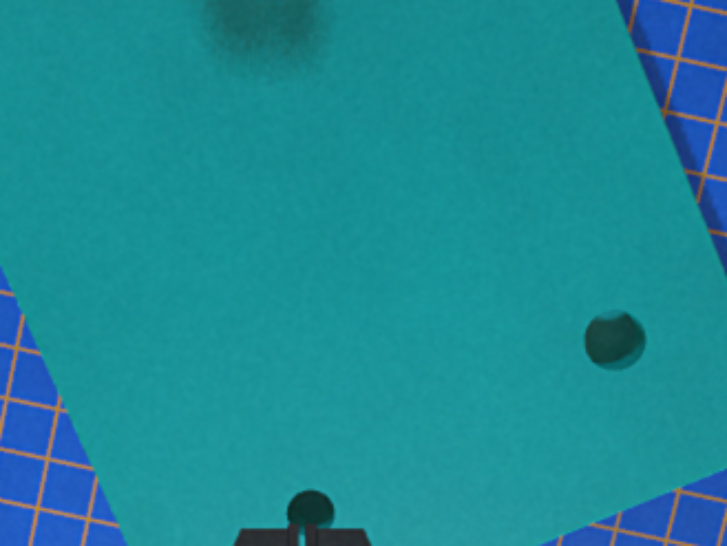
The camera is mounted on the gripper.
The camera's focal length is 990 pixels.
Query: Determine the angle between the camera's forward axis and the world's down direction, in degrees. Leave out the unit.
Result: 9
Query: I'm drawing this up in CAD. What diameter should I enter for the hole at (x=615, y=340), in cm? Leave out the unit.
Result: 1.2
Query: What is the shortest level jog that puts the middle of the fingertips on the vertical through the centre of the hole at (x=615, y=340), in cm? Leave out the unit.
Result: 6.2
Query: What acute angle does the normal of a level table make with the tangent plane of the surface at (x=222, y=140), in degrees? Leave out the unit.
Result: 90
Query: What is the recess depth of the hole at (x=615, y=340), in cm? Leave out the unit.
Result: 0.6
